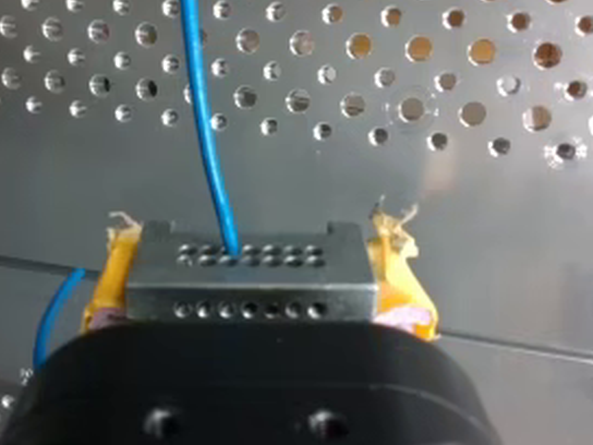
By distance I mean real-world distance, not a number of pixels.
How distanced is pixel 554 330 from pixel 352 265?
0.497 ft

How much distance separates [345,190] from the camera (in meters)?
0.245

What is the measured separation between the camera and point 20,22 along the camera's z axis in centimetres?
26.1

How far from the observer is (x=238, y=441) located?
7.0cm

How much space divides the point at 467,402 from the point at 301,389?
0.021 metres

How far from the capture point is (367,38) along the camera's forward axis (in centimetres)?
23.3

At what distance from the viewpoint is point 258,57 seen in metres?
0.242

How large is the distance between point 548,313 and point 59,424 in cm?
20.1

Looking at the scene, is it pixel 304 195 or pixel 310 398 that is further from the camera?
pixel 304 195

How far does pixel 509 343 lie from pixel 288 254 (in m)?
0.154

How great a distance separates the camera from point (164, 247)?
116mm

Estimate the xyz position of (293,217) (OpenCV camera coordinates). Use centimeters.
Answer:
(-0.1, -0.2, 25.1)

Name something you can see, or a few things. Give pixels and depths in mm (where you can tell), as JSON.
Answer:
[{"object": "grey metal connector", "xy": [251, 273], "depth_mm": 109}, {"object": "blue cable", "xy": [203, 86]}]

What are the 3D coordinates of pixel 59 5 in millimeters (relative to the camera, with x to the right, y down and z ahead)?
(-93, -86, 255)

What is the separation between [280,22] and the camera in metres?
0.238

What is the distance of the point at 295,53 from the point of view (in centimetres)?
24.0

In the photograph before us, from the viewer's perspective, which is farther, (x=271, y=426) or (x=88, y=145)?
(x=88, y=145)

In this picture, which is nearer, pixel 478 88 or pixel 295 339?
pixel 295 339
